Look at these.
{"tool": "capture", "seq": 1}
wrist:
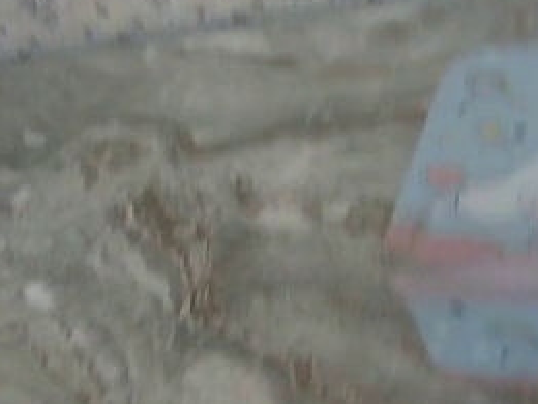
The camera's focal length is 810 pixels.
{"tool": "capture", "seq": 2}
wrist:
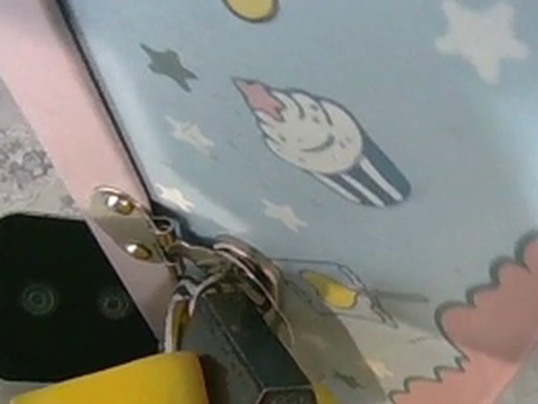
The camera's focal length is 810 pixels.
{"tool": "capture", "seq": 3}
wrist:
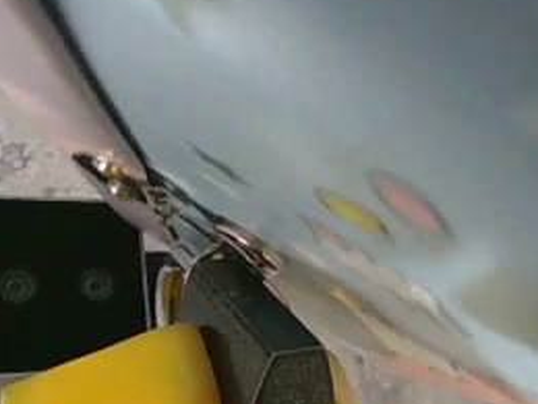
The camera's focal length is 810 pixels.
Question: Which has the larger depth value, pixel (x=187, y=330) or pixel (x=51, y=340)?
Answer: Pixel (x=51, y=340), it's more distant.

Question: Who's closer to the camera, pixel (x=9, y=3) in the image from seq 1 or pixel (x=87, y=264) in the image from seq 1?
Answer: Pixel (x=87, y=264) in the image from seq 1 is in front.

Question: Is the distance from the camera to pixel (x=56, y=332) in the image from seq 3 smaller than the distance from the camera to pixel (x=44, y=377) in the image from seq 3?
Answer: nope

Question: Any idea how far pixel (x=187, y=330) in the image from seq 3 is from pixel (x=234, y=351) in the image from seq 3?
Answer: It comes to 0.4 in.

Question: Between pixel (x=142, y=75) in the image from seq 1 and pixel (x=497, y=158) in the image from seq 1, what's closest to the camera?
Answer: Pixel (x=497, y=158) in the image from seq 1.

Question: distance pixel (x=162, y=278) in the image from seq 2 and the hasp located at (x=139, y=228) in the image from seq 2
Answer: Straight line: 0.6 in.

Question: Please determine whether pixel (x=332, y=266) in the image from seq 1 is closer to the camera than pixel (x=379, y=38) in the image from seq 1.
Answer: yep

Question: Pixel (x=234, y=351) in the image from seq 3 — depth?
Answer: Estimated at 4.1 in.

